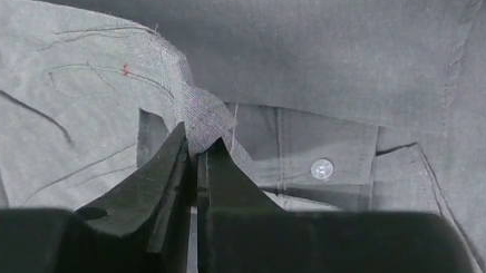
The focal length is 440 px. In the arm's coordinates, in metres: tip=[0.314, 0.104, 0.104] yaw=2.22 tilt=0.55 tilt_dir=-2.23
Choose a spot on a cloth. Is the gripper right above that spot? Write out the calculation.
Cloth: pixel (373, 45)
Spot straight below the gripper: (232, 56)
Gap right in the image: about 0.073 m
Gap up in the image: about 0.009 m
Image right, in the arm's axes = (cos(yaw), sin(yaw)) = (cos(2.22), sin(2.22)) = (-0.605, 0.797)
Image up, in the arm's axes = (-sin(yaw), cos(yaw)) = (-0.797, -0.605)
Move = gap right * image right + gap up * image up = 0.073 * (-0.605, 0.797) + 0.009 * (-0.797, -0.605) = (-0.051, 0.053) m
New position = tip + move = (0.314, 0.104) + (-0.051, 0.053) = (0.263, 0.157) m
Distance to move = sqrt((-0.051)^2 + 0.053^2) = 0.074 m
Lined up (within 0.02 m)? 0.074 >= 0.02, so no
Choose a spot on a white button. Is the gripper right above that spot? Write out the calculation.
White button: pixel (321, 169)
Spot straight below the gripper: (232, 56)
Gap right in the image: about 0.053 m
Gap up in the image: about -0.066 m
Image right, in the arm's axes = (cos(yaw), sin(yaw)) = (cos(2.22), sin(2.22)) = (-0.605, 0.797)
Image up, in the arm's axes = (-sin(yaw), cos(yaw)) = (-0.797, -0.605)
Move = gap right * image right + gap up * image up = 0.053 * (-0.605, 0.797) + (-0.066) * (-0.797, -0.605) = (0.021, 0.082) m
New position = tip + move = (0.314, 0.104) + (0.021, 0.082) = (0.335, 0.186) m
Distance to move = sqrt(0.021^2 + 0.082^2) = 0.085 m
Lined up (within 0.02 m)? 0.085 >= 0.02, so no
